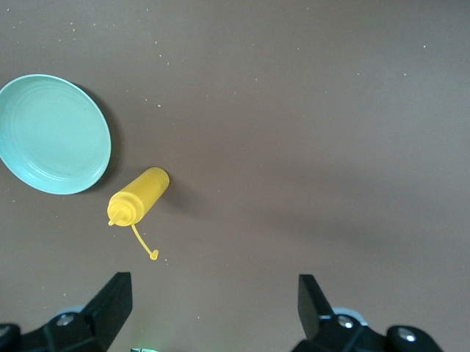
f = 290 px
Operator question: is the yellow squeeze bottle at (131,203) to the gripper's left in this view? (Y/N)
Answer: Y.
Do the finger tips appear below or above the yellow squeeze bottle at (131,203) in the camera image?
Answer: Below.
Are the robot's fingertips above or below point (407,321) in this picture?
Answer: Above.
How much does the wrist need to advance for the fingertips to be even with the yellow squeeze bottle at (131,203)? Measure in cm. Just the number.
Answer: 20.3
